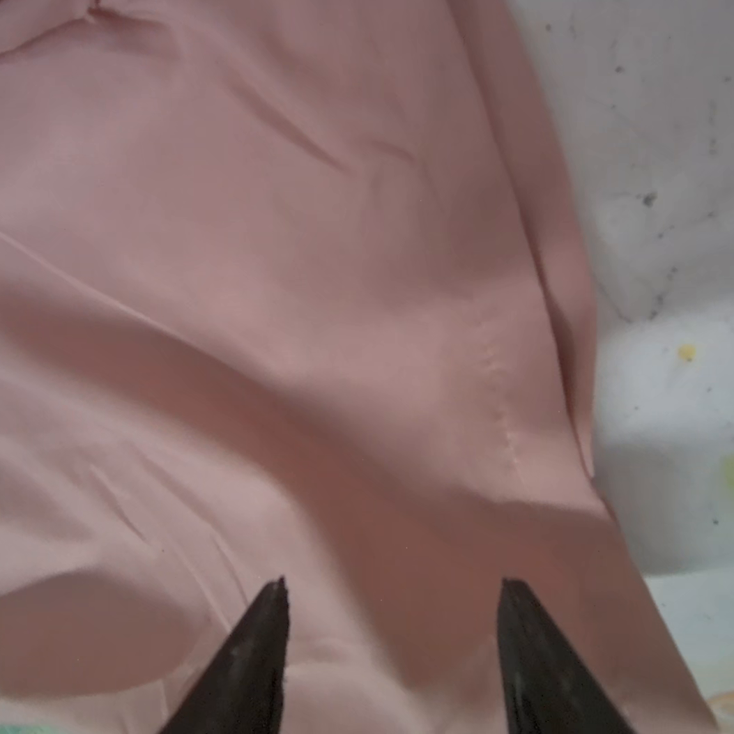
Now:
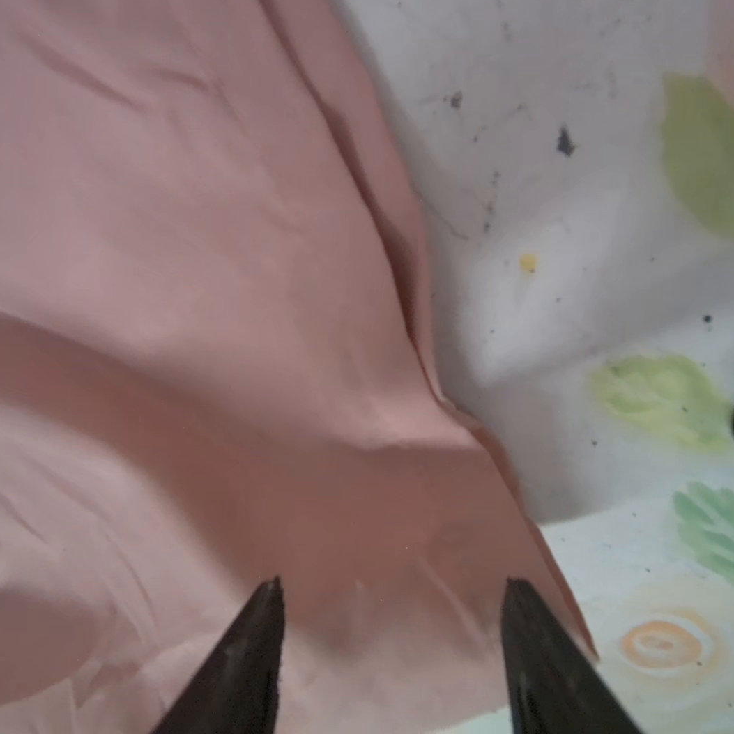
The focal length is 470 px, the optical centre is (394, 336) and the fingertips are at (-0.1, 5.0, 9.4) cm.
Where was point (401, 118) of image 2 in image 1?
[591, 206]
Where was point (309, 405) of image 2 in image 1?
[442, 454]
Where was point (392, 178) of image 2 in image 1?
[571, 261]
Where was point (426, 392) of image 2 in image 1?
[578, 466]
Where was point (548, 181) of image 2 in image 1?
[723, 283]
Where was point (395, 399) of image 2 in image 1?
[540, 465]
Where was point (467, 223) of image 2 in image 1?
[634, 308]
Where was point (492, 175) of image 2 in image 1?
[669, 269]
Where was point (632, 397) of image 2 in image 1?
out of view
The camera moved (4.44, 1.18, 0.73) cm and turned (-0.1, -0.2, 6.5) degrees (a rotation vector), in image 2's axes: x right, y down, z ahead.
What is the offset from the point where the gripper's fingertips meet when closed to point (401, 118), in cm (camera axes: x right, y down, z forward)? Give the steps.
In image 1: (591, 206)
Lens distortion: small
Corrected for the turn = (591, 206) rotated by (0.1, 0.2, -6.5) degrees = (577, 183)
Disparity in x = 577 - 401 = 176 px
Pixels from centre = 577 - 394 = 183 px
Depth = (focal length * move right - pixels from centre * move ahead) / disparity = (470 * 4.44 - 183 * 0.73) / 176 = (2086.8 - 133.59) / 176 = 1953.21 / 176 = 11.1 cm
Right of the camera ≈ 0.2 cm
Down from the camera ≈ -4.9 cm
Offset = (right, down, depth) - fingertips = (0.2, -4.9, 11.1) - (-0.1, 5.0, 9.4) = (0.3, -9.9, 1.7) cm
Between the fingers? no
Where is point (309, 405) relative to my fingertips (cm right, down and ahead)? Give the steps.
In image 1: (442, 454)
Lens distortion: small
Corrected for the turn = (442, 454) rotated by (0.1, 0.2, -6.5) degrees = (457, 447)
Disparity in x = 457 - 309 = 148 px
Pixels from centre = 457 - 394 = 63 px
Depth = (focal length * move right - pixels from centre * move ahead) / disparity = (470 * 4.44 - 63 * 0.73) / 148 = (2086.8 - 45.99) / 148 = 2040.81 / 148 = 13.8 cm
Right of the camera = (x - centre x) * depth / focal length = (309 - 394) * 13.8 / 470 = -2.5 cm
Down from the camera = (y - centre y) * depth / focal length = (405 - 336) * 13.8 / 470 = 2.0 cm
Offset = (right, down, depth) - fingertips = (-2.5, 2.0, 13.8) - (-0.1, 5.0, 9.4) = (-2.4, -3.0, 4.4) cm
Between the fingers? no
